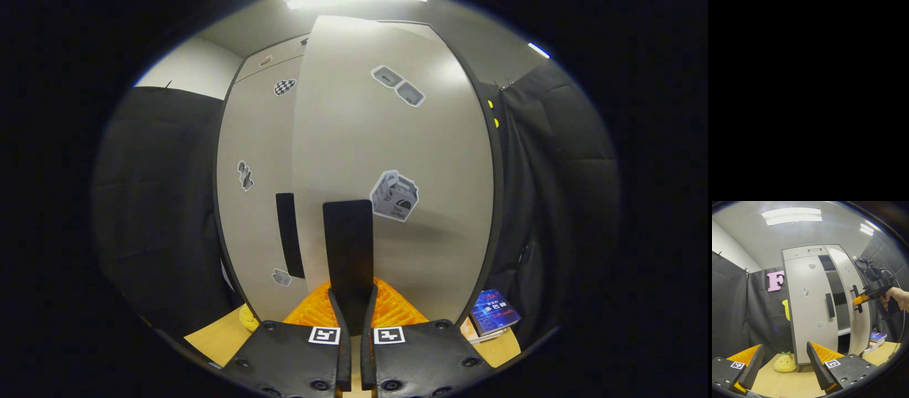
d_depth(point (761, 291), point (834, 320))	58.2 centimeters
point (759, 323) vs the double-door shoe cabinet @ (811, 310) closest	the double-door shoe cabinet @ (811, 310)
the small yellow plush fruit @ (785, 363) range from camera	46.2 centimeters
